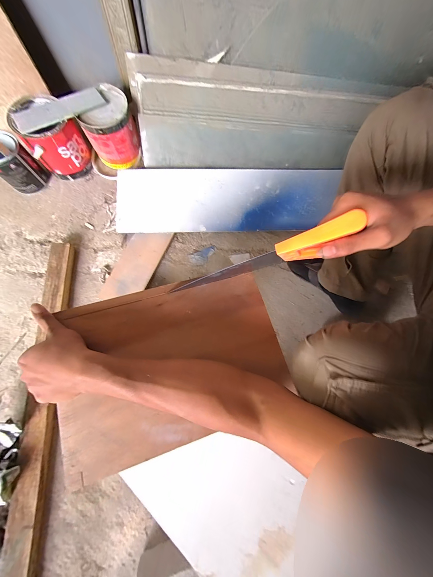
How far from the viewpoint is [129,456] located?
11.11 inches

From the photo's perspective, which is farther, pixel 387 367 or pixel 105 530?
pixel 105 530

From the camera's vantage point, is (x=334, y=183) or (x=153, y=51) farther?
(x=334, y=183)

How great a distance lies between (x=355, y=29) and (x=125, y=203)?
31.05 inches

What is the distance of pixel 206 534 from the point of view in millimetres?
283

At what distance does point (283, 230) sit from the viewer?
2.338 ft

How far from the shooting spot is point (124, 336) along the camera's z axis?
0.321 metres

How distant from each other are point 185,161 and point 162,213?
21.5cm

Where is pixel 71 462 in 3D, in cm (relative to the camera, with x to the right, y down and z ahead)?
(-19.3, 23.1, 27.4)

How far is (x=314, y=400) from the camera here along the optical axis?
9.77 inches

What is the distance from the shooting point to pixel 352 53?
59.1cm

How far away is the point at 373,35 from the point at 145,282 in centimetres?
94.1

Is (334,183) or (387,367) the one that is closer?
(387,367)

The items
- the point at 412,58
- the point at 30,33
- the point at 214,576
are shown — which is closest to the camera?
the point at 214,576

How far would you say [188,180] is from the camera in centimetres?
68.0

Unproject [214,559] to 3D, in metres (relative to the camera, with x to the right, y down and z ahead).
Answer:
(-0.002, 0.361, 0.276)

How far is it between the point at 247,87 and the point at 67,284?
78.1cm

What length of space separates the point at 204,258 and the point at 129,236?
24.4 cm

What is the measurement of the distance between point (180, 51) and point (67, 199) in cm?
54.1

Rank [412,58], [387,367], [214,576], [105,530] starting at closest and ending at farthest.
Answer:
[387,367] → [214,576] → [105,530] → [412,58]

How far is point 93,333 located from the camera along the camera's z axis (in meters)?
0.316

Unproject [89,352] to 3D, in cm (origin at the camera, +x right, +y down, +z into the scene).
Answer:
(-16.6, 8.4, 26.9)

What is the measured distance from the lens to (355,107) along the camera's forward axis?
669 millimetres
